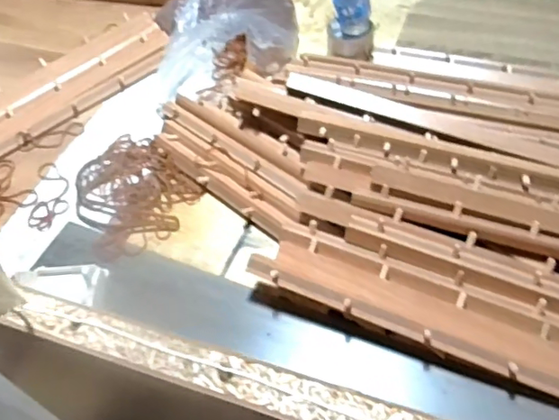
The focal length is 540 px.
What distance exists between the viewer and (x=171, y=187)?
84.4 cm

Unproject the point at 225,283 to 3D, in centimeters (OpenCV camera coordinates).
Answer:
(-7.3, 9.9, 73.7)

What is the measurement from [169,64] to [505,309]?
690 millimetres

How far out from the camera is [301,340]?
0.692 m

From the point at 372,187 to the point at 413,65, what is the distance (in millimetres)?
340

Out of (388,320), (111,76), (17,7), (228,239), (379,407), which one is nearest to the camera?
(379,407)

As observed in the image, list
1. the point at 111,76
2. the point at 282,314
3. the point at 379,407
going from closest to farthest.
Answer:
the point at 379,407 < the point at 282,314 < the point at 111,76

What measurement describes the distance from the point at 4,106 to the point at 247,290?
1.968ft

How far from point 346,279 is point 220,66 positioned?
1.762ft

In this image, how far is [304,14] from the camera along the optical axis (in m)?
1.111

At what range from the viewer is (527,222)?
2.241 feet

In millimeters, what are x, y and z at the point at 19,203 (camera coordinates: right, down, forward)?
(-412, -11, 864)

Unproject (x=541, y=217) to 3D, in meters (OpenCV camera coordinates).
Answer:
(0.330, 0.010, 0.680)

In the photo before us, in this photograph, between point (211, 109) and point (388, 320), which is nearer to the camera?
point (388, 320)

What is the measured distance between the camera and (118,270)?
771mm

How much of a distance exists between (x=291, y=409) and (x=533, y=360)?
441 millimetres

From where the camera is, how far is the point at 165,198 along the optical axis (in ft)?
2.729

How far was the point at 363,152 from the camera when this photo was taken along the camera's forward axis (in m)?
0.772

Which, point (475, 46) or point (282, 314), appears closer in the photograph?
point (282, 314)

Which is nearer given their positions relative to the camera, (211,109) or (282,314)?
(282,314)

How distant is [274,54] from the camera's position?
996 millimetres

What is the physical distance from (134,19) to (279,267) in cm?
69.4

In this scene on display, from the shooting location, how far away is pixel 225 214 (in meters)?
0.808
